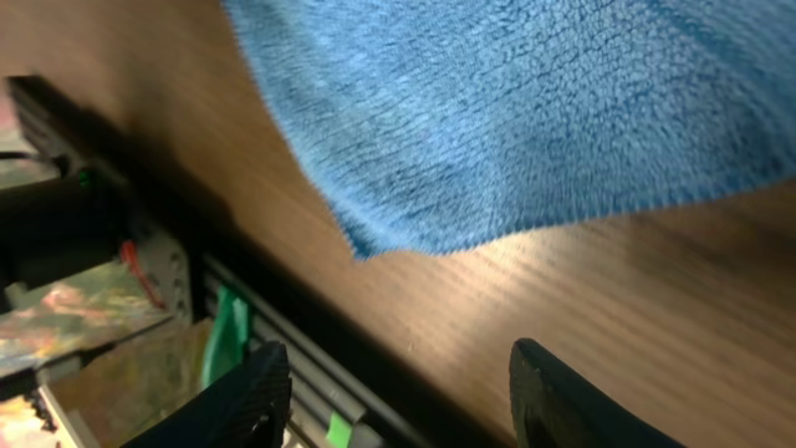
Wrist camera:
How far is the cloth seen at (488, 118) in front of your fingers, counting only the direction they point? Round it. 2 in along the approach axis.
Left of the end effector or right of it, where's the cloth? Right, no doubt.
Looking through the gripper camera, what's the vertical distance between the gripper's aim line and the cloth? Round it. Looks like 2 in up.
